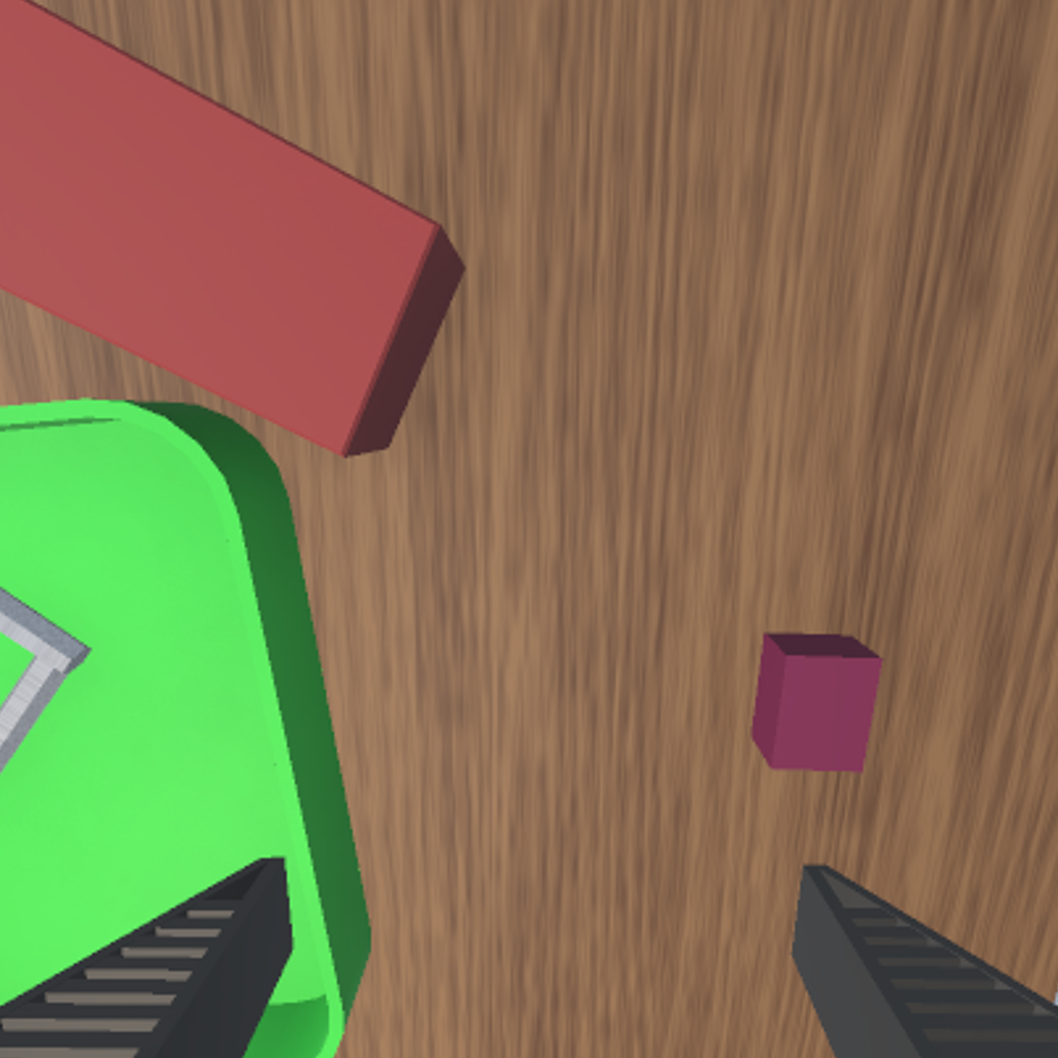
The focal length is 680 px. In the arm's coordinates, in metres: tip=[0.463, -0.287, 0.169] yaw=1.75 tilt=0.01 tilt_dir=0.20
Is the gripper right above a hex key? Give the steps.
Hex key: at (14, 714)
Spot straight below the gripper: (547, 697)
Offset right in the picture ≈ -0.141 m
Offset up in the picture ≈ -0.002 m
Picture right, in the arm's axes = (cos(yaw), sin(yaw)) = (cos(1.75), sin(1.75)) = (-0.178, 0.984)
Picture up, in the arm's axes = (-sin(yaw), cos(yaw)) = (-0.984, -0.178)
Move = offset right × picture right + offset up × picture up = -0.141 × (-0.178, 0.984) + (-0.002) × (-0.984, -0.178) = (0.027, -0.138) m
Target = tip + move = (0.463, -0.287) + (0.027, -0.138) = (0.490, -0.425) m
Length of the move = √(0.027² + (-0.138)²) = 0.141 m
Lined up (within 0.02 m)? 0.141 ≥ 0.02, so no
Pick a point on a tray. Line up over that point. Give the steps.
Tray: at (93, 780)
Spot straight below the gripper: (547, 697)
Offset right in the picture ≈ -0.129 m
Offset up in the picture ≈ -0.026 m
Picture right, in the arm's axes = (cos(yaw), sin(yaw)) = (cos(1.75), sin(1.75)) = (-0.178, 0.984)
Picture up, in the arm's axes = (-sin(yaw), cos(yaw)) = (-0.984, -0.178)
Move = offset right × picture right + offset up × picture up = -0.129 × (-0.178, 0.984) + (-0.026) × (-0.984, -0.178) = (0.049, -0.122) m
Target = tip + move = (0.463, -0.287) + (0.049, -0.122) = (0.512, -0.409) m
Length of the move = √(0.049² + (-0.122)²) = 0.131 m
Lined up already (within 0.02 m)? 0.131 ≥ 0.02, so no
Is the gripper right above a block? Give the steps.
Block: at (814, 701)
Spot straight below the gripper: (547, 697)
Offset right in the picture ≈ 0.068 m
Offset up in the picture ≈ 0.008 m
Picture right, in the arm's axes = (cos(yaw), sin(yaw)) = (cos(1.75), sin(1.75)) = (-0.178, 0.984)
Picture up, in the arm's axes = (-sin(yaw), cos(yaw)) = (-0.984, -0.178)
Move = offset right × picture right + offset up × picture up = 0.068 × (-0.178, 0.984) + 0.008 × (-0.984, -0.178) = (-0.020, 0.065) m
Target = tip + move = (0.463, -0.287) + (-0.020, 0.065) = (0.443, -0.222) m
Length of the move = √((-0.020)² + 0.065²) = 0.068 m
Lined up (within 0.02 m)? 0.068 ≥ 0.02, so no
